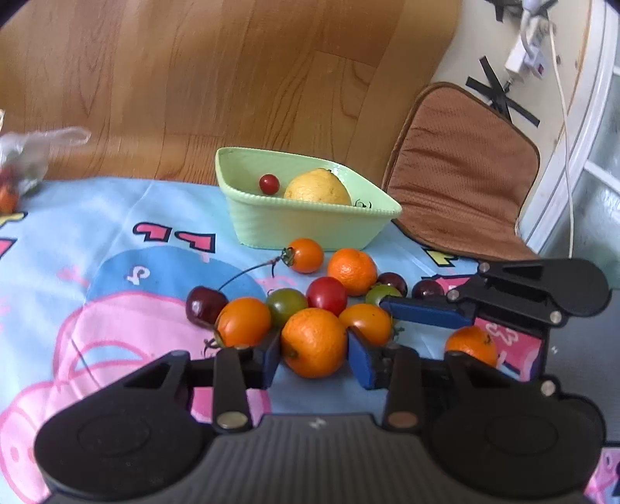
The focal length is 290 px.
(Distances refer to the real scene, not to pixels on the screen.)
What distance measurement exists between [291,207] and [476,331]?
0.160m

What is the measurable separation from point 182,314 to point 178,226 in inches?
4.26

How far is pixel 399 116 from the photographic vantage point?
38.1cm

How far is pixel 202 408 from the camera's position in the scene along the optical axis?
12.1cm

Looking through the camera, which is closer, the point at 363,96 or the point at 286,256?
the point at 286,256

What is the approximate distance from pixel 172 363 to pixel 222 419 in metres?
0.039

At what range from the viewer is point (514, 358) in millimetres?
205

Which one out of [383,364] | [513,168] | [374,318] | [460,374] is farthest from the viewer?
[513,168]

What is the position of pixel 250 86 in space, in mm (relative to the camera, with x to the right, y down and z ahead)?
(-86, -231, 312)

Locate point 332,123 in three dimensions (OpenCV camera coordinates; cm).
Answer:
(2.2, -20.2, 37.5)

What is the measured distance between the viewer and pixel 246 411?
0.062m

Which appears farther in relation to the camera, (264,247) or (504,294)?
(264,247)

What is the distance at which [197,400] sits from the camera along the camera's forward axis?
0.123 meters

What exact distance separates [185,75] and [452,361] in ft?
1.297

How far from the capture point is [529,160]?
0.457 m

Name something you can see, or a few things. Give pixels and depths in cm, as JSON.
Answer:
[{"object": "brown chair cushion", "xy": [461, 175], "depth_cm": 44.6}, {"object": "light green basket", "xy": [310, 229], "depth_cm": 23.7}, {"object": "lemon", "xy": [318, 187], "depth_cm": 25.5}, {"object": "small red tomato", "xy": [268, 183], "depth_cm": 33.7}, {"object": "mandarin", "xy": [313, 341], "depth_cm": 13.6}]

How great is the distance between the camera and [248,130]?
356 mm

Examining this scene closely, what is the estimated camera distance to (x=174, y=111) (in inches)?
12.16
